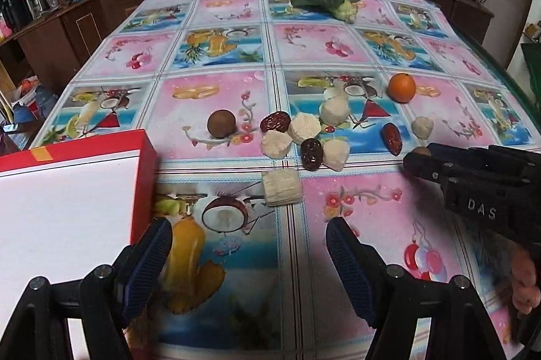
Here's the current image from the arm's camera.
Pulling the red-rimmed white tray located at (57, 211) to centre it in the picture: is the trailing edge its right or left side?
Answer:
left
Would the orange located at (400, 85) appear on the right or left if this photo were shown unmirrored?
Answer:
right
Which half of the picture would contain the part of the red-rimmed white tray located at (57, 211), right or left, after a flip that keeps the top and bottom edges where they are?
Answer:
right
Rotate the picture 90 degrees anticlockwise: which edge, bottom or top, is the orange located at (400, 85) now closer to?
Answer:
top
